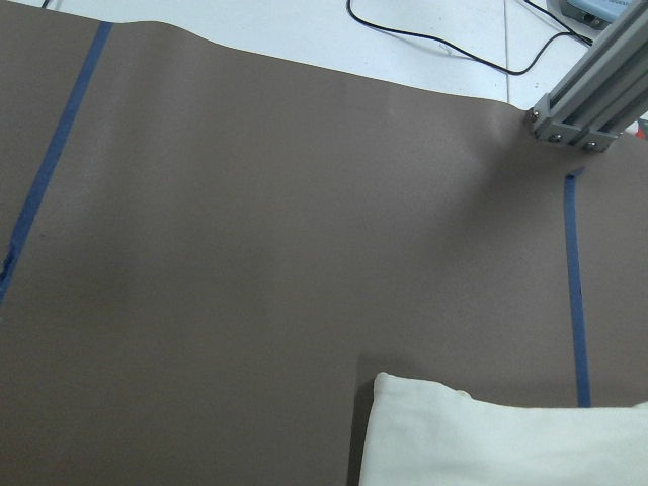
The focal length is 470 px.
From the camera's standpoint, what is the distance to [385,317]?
327mm

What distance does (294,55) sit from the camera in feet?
1.739

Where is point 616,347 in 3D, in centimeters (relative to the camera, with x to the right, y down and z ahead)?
(21.6, 7.6, 34.8)

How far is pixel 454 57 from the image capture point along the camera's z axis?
0.573 m

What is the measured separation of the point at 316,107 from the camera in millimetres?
383

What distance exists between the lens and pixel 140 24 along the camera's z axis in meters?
0.386

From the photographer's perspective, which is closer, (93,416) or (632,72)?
(93,416)

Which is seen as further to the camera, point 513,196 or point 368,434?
point 513,196

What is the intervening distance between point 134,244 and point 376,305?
0.170m

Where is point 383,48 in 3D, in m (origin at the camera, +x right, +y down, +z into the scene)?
(0.070, -0.235, 0.559)

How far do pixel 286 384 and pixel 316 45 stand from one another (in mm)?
401

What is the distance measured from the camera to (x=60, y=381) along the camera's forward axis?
27.9 cm

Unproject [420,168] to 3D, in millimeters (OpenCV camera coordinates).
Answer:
(77, -62, 378)

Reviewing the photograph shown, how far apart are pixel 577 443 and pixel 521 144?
0.237m

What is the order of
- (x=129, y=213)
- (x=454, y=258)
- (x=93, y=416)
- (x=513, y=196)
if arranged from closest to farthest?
(x=93, y=416)
(x=129, y=213)
(x=454, y=258)
(x=513, y=196)

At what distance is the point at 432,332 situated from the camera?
0.329 meters

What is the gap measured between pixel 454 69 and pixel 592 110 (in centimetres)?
23.1

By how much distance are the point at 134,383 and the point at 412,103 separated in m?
0.302

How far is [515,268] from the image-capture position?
35.8 centimetres

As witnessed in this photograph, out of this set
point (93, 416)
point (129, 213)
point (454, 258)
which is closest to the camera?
point (93, 416)

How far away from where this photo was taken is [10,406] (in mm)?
269

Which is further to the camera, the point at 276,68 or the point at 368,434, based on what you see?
the point at 276,68

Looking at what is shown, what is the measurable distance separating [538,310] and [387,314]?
0.116 metres
